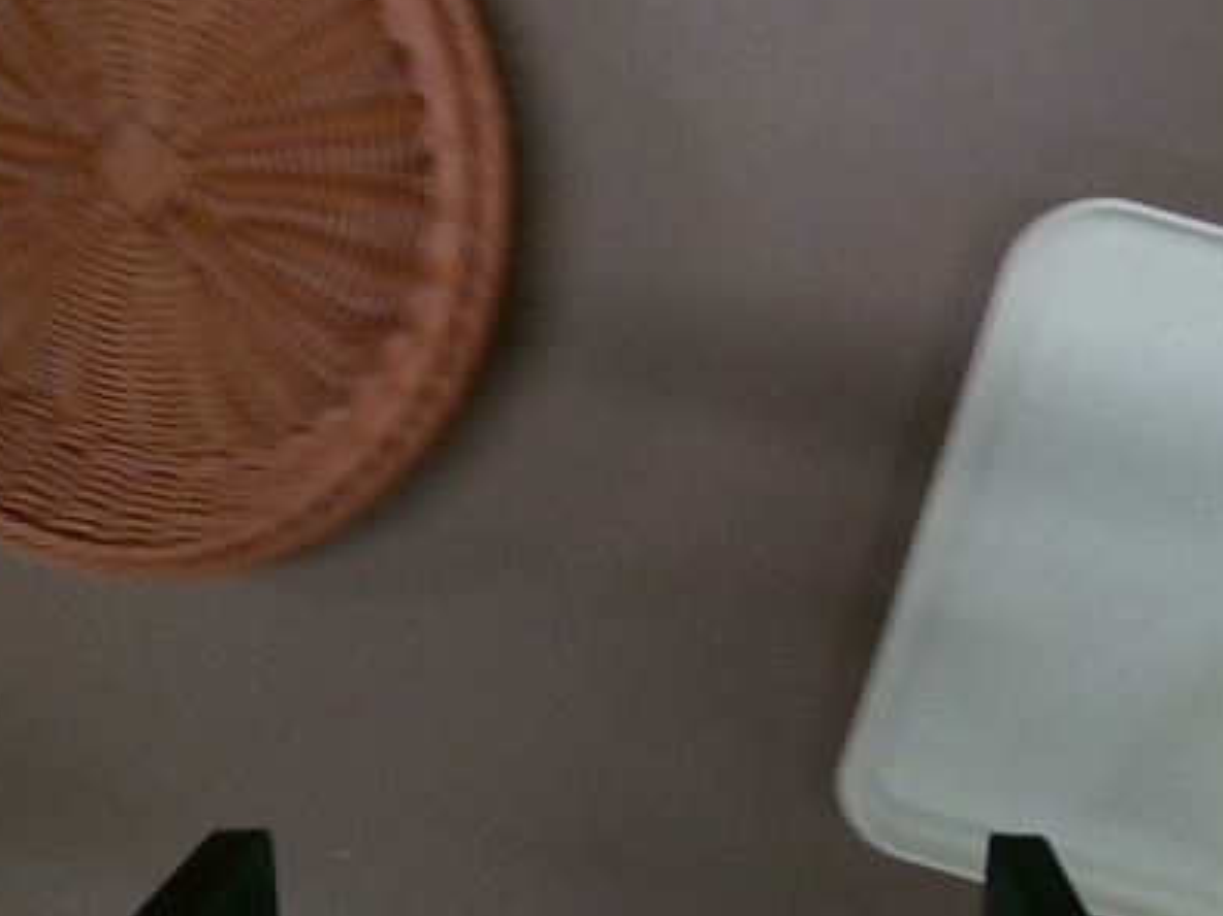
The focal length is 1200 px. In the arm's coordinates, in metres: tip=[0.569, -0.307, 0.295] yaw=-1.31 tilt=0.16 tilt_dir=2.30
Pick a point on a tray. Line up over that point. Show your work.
Tray: pixel (1125, 509)
Where the gripper would land: (804, 419)
Offset right in the image ≈ 0.116 m
Offset up in the image ≈ -0.030 m
Image right, in the arm's axes = (cos(yaw), sin(yaw)) = (cos(-1.31), sin(-1.31)) = (0.258, -0.966)
Image up, in the arm's axes = (-sin(yaw), cos(yaw)) = (0.966, 0.258)
Move = offset right × image right + offset up × image up = 0.116 × (0.258, -0.966) + (-0.030) × (0.966, 0.258) = (0.001, -0.120) m
New position = tip + move = (0.569, -0.307) + (0.001, -0.120) = (0.570, -0.427) m
Distance to move = √(0.001² + (-0.120)²) = 0.120 m
Lined up already (within 0.02 m)? 0.120 ≥ 0.02, so no
